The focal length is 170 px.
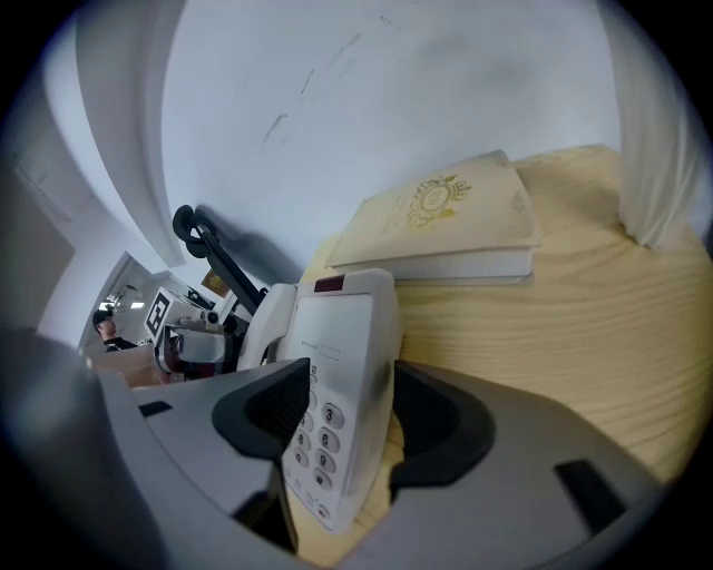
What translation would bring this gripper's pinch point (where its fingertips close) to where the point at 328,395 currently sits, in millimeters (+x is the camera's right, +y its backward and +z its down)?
(-12, 1, 28)

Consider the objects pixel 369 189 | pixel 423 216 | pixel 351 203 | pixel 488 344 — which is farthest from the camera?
pixel 351 203

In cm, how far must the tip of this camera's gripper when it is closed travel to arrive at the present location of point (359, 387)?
2.0

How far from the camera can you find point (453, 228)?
0.395 feet

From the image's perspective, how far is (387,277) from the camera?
111 mm

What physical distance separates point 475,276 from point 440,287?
3.5 centimetres

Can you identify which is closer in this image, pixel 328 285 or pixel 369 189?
pixel 328 285

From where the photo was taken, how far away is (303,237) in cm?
47.8

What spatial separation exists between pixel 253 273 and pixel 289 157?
31.97 inches

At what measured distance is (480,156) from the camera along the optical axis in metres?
0.144

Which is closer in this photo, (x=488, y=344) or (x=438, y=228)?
(x=488, y=344)

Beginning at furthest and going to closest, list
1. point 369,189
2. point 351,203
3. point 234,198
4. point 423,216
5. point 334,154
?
1. point 234,198
2. point 351,203
3. point 369,189
4. point 334,154
5. point 423,216

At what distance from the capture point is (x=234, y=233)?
58.6cm

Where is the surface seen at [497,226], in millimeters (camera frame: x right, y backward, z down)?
(99, -94, -39)

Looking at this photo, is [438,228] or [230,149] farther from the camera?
[230,149]

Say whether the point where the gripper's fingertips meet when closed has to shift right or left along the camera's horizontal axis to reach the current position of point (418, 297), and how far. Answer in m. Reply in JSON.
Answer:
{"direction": "right", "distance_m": 0.072}

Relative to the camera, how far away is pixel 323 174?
0.286m

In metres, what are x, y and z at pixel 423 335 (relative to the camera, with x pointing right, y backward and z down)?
(0.062, -0.143, 0.048)

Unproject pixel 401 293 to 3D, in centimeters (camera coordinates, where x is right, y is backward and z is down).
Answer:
(5.1, -18.3, 1.2)

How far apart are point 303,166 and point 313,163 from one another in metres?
0.025

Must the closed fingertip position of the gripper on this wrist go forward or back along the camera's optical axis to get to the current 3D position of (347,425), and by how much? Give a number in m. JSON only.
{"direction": "back", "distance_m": 0.019}

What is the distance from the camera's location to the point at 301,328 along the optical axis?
0.153m

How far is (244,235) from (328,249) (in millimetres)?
432

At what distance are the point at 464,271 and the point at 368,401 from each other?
0.404 feet

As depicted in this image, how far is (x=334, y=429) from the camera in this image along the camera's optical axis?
3.65 inches

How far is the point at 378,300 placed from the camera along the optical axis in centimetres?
10.6

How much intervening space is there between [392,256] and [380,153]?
194mm
